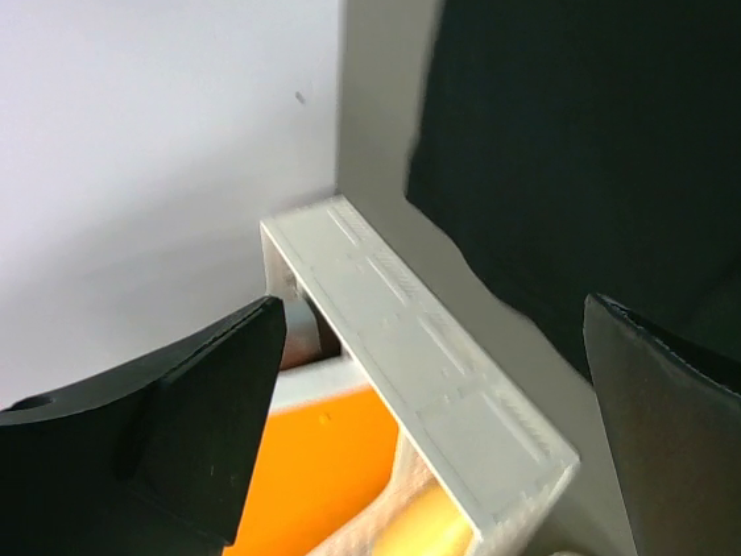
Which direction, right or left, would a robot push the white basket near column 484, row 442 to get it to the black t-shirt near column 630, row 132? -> Right
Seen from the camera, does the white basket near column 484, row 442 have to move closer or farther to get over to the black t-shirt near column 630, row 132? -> Closer
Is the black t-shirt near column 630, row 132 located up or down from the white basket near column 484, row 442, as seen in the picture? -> Up
